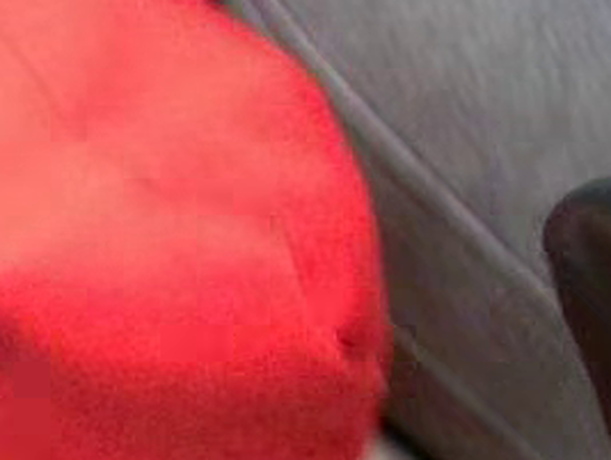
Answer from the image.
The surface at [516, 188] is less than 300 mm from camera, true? yep
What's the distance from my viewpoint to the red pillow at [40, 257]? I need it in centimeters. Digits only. 11.0
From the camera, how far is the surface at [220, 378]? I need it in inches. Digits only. 3.9
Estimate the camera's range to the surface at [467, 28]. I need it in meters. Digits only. 0.150
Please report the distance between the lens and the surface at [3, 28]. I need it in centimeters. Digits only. 14.2
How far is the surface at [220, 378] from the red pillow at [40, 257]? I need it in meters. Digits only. 0.028
